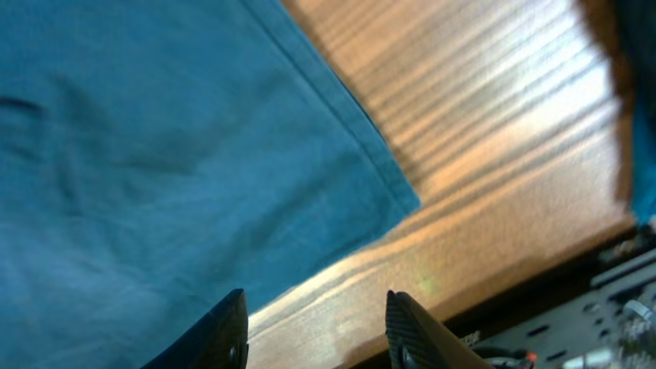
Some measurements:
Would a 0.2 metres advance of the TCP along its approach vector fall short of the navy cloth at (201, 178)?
No.
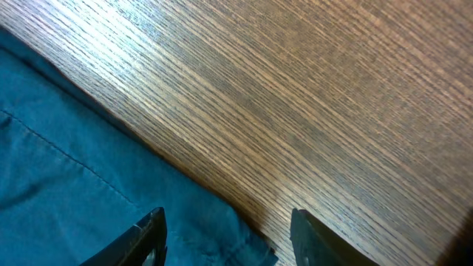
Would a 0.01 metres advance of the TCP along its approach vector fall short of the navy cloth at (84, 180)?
Yes.
